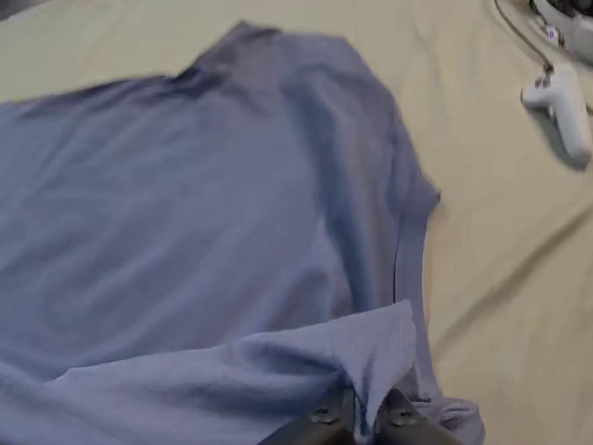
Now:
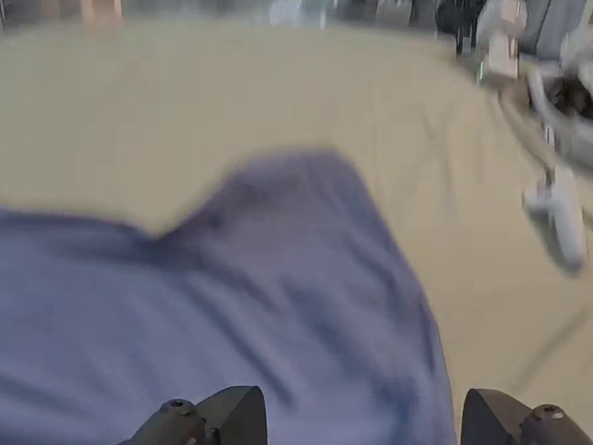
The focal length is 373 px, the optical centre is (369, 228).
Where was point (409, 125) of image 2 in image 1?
[396, 32]
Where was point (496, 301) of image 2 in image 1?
[488, 197]
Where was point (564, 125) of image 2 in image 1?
[567, 24]
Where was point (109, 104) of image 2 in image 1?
[94, 59]
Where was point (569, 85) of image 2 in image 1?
out of view
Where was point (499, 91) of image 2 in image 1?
out of view
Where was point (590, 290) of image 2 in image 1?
out of view
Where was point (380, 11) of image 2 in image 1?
out of view
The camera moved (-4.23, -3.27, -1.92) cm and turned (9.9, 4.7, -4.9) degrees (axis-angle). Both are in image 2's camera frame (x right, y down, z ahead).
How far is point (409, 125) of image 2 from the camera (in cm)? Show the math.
Match in image 1: (396, 32)
Lens distortion: too large to triangulate
Estimated depth: about 53.1 cm
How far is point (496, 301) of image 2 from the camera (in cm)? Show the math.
Match in image 1: (488, 197)
Lens distortion: too large to triangulate
Estimated depth: about 32.8 cm
